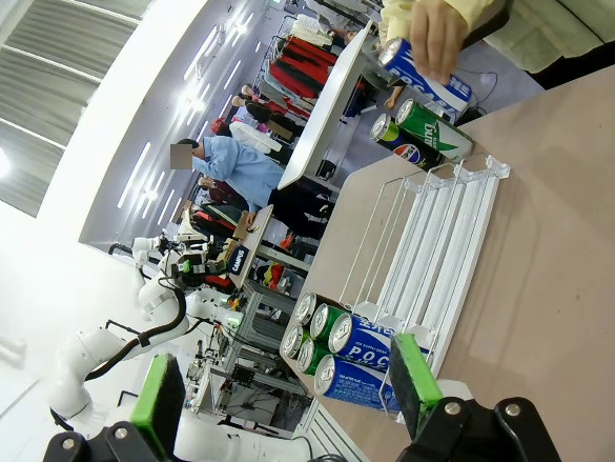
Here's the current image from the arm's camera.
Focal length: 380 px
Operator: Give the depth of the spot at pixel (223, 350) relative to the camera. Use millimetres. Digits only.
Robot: 2828
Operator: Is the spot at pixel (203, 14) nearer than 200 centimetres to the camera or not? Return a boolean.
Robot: false
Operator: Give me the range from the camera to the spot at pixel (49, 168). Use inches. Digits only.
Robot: 137.0
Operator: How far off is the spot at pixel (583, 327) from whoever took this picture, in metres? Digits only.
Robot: 0.292
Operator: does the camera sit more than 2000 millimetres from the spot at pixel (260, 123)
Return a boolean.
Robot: true
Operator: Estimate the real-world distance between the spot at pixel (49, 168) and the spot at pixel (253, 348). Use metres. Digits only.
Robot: 2.965
